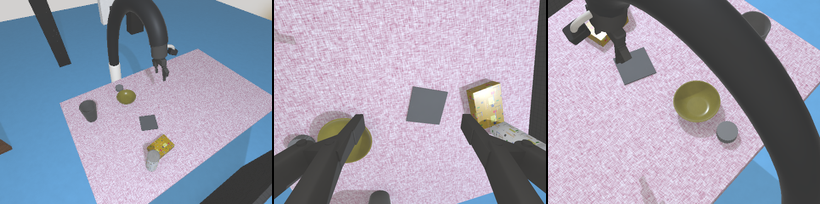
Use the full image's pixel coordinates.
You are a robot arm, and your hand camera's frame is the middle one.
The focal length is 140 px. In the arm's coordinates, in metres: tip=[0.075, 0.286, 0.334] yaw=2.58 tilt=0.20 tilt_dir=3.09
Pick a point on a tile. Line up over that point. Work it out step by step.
Tile: pixel (426, 105)
Where the gripper would land: (394, 76)
Gap right in the image: about 0.082 m
Gap up in the image: about -0.080 m
Image right, in the arm's axes = (cos(yaw), sin(yaw)) = (cos(2.58), sin(2.58)) = (-0.846, 0.533)
Image up, in the arm's axes = (-sin(yaw), cos(yaw)) = (-0.533, -0.846)
Move = gap right * image right + gap up * image up = 0.082 * (-0.846, 0.533) + (-0.080) * (-0.533, -0.846) = (-0.027, 0.111) m
Target = tip + move = (0.075, 0.286) + (-0.027, 0.111) = (0.048, 0.397) m
Length of the move = sqrt((-0.027)^2 + 0.111^2) = 0.114 m
Lined up before the move (within 0.02 m)? 0.114 >= 0.02, so no
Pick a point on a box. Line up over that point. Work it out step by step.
Box: pixel (486, 104)
Where the gripper would land: (394, 76)
Gap right in the image: about 0.237 m
Gap up in the image: about -0.076 m
Image right, in the arm's axes = (cos(yaw), sin(yaw)) = (cos(2.58), sin(2.58)) = (-0.846, 0.533)
Image up, in the arm's axes = (-sin(yaw), cos(yaw)) = (-0.533, -0.846)
Move = gap right * image right + gap up * image up = 0.237 * (-0.846, 0.533) + (-0.076) * (-0.533, -0.846) = (-0.160, 0.191) m
Target = tip + move = (0.075, 0.286) + (-0.160, 0.191) = (-0.085, 0.477) m
Length of the move = sqrt((-0.160)^2 + 0.191^2) = 0.249 m
Lined up before the move (within 0.02 m)? 0.249 >= 0.02, so no
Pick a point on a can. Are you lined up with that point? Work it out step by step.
Can: pixel (513, 134)
Where the gripper would land: (394, 76)
Gap right in the image: about 0.291 m
Gap up in the image: about -0.145 m
Image right, in the arm's axes = (cos(yaw), sin(yaw)) = (cos(2.58), sin(2.58)) = (-0.846, 0.533)
Image up, in the arm's axes = (-sin(yaw), cos(yaw)) = (-0.533, -0.846)
Move = gap right * image right + gap up * image up = 0.291 * (-0.846, 0.533) + (-0.145) * (-0.533, -0.846) = (-0.169, 0.278) m
Target = tip + move = (0.075, 0.286) + (-0.169, 0.278) = (-0.094, 0.564) m
Length of the move = sqrt((-0.169)^2 + 0.278^2) = 0.325 m
Lined up (within 0.02 m)? 0.325 >= 0.02, so no
